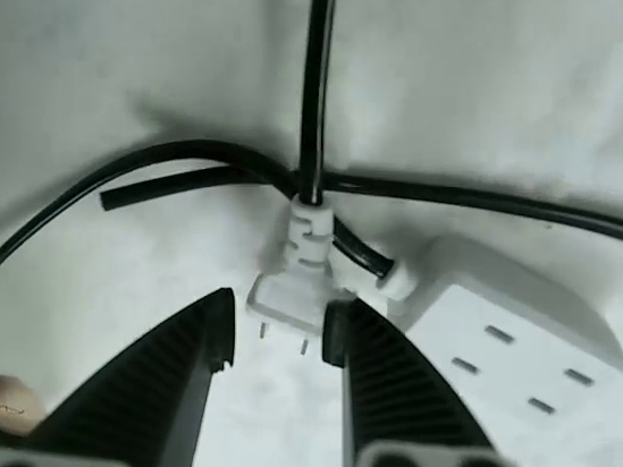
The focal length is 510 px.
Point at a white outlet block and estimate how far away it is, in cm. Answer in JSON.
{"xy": [515, 342], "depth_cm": 12.1}
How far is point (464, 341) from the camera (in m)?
0.122
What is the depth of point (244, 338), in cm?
15.5
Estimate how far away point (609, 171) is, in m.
0.116
